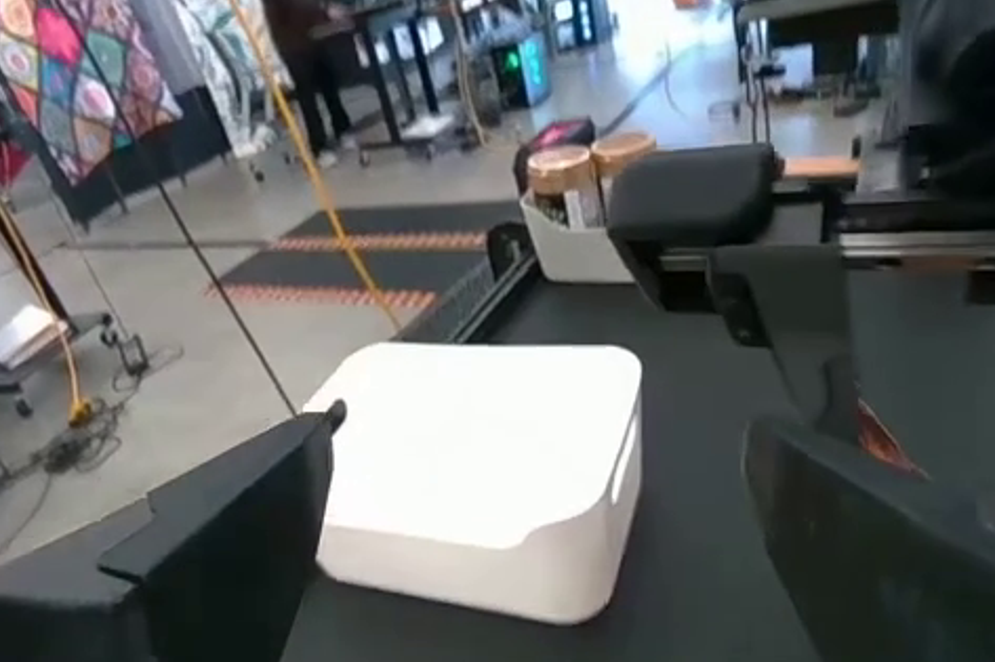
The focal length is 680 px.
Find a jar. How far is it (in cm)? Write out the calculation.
Pixel: (562, 179)
Endpoints: (556, 147), (570, 228)
Size in the image = √((570 - 556)² + (228 - 147)²) = 82 px
Real size ≈ 7.8 cm
Distance = focal length × real size / size in the image = 680 × 7.8 / 82 = 64.7 cm
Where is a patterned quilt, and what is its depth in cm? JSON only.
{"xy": [53, 55], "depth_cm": 428.4}
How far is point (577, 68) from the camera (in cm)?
495.6
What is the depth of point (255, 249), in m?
3.573
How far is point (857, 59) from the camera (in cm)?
347.2
